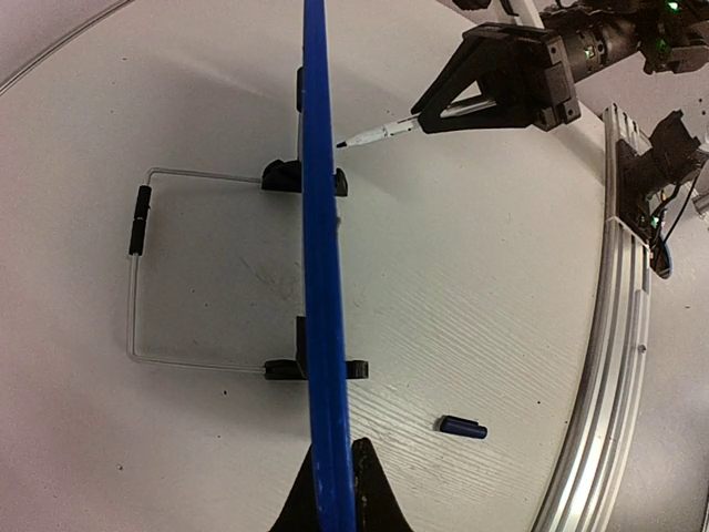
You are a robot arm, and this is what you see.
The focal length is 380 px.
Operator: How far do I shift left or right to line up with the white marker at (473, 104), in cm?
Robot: 9.1 to the right
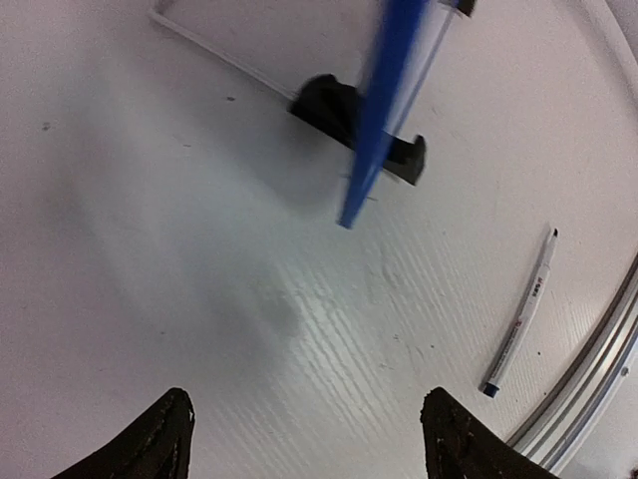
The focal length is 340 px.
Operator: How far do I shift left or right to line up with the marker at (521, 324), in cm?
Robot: 15.0 to the right
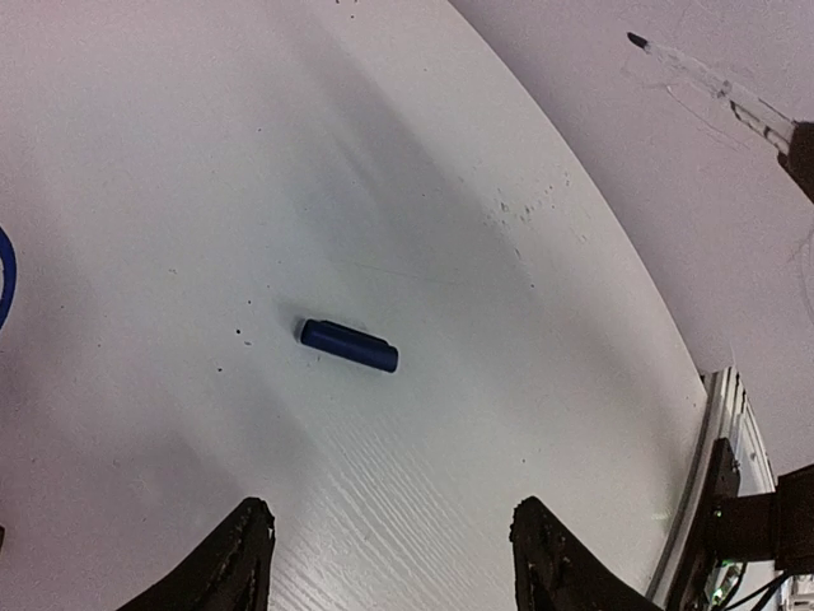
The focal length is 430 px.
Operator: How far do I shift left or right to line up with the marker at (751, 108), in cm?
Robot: 31.5 to the right
